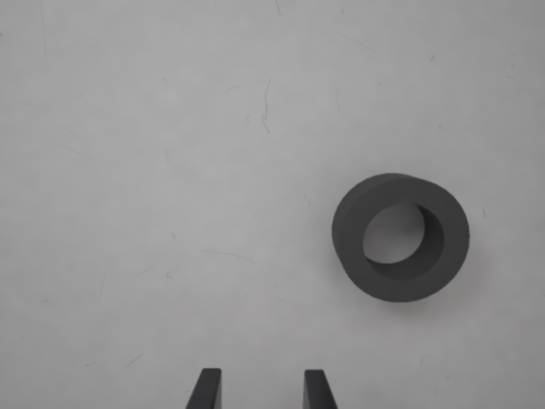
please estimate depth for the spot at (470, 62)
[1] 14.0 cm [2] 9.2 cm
1
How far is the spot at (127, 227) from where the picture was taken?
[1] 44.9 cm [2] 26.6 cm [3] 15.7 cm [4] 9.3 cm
3
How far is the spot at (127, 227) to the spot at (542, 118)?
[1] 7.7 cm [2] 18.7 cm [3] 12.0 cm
2
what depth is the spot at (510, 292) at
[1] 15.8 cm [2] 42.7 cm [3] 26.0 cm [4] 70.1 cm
1
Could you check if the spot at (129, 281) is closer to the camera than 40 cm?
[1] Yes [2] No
1
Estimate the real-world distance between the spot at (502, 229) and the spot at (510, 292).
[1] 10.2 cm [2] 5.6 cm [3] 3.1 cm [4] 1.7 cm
3
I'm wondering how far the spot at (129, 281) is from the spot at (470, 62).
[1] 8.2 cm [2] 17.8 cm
2
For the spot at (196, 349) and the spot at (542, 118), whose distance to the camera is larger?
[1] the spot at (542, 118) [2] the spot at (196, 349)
2
